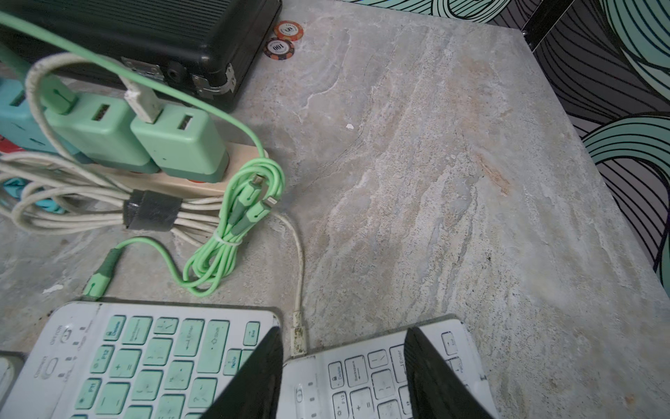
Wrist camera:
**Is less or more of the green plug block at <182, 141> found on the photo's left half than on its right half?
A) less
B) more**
B)

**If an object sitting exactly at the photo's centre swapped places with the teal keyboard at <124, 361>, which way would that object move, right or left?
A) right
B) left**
B)

